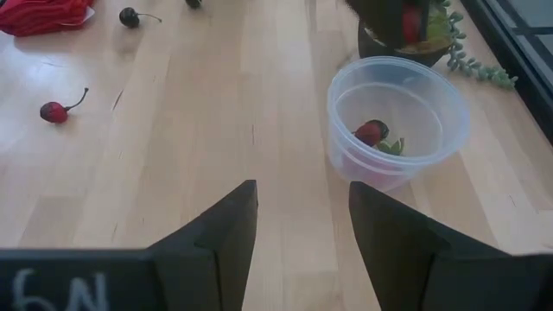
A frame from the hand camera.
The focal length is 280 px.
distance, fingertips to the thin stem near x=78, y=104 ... 34 centimetres
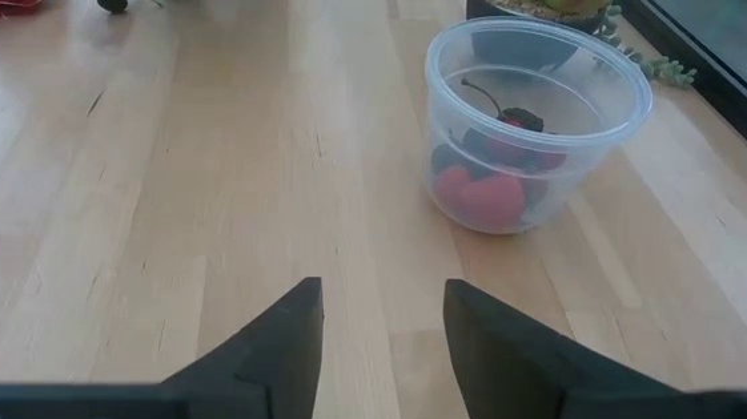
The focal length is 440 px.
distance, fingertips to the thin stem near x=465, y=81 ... 19 centimetres
